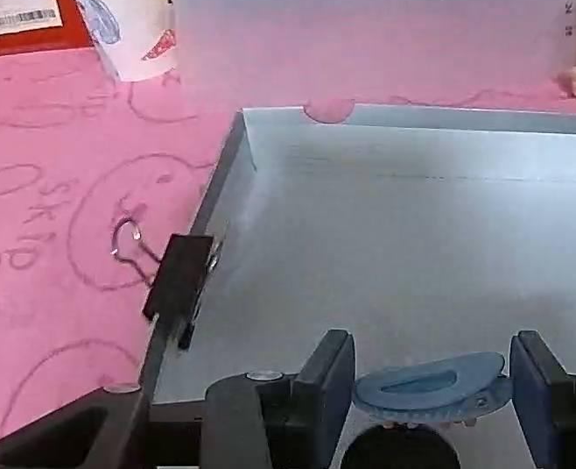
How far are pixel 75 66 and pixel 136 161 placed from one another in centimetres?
11.6

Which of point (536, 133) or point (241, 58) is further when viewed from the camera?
point (241, 58)

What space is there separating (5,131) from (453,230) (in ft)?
0.821

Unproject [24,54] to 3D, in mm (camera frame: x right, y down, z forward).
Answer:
(-181, -113, 402)

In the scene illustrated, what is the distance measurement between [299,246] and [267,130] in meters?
0.053

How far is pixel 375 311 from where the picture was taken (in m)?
0.226

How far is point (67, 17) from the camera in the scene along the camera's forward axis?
39.2cm

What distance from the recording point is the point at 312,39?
0.323 metres

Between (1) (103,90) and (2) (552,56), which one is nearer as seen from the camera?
(2) (552,56)

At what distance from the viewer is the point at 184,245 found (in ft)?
0.709

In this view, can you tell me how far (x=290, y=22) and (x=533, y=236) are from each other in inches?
6.53

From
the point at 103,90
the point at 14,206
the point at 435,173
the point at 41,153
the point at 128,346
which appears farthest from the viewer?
the point at 103,90

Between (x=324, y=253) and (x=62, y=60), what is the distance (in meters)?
0.242

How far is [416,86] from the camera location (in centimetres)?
32.2

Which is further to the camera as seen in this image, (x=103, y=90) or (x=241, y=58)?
(x=103, y=90)

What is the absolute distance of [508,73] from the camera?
317mm

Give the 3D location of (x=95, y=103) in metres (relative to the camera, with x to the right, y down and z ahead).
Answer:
(-0.109, -0.070, 0.349)

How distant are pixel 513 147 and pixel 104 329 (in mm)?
177

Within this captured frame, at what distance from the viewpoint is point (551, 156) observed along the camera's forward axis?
25.2 centimetres

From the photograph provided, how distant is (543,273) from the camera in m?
0.226

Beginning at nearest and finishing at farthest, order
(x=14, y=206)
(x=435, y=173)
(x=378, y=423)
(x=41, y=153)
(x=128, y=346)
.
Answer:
(x=378, y=423)
(x=128, y=346)
(x=435, y=173)
(x=14, y=206)
(x=41, y=153)

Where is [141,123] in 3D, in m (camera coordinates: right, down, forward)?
(-0.077, -0.055, 0.329)

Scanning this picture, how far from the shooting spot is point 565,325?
0.691 feet
